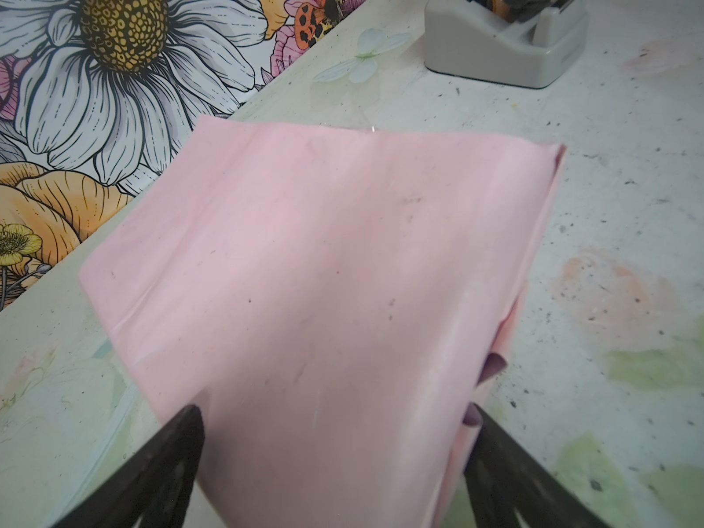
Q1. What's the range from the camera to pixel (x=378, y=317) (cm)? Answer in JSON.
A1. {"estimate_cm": 9.3}

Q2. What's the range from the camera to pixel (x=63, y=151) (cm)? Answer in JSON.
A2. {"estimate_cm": 32.5}

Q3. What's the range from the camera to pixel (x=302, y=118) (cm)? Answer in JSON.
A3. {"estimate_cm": 32.3}

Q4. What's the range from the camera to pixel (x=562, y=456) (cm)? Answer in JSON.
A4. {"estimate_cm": 12.7}

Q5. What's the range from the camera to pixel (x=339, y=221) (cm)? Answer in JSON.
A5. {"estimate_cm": 11.8}

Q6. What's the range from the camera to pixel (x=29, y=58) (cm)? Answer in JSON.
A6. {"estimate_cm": 27.3}

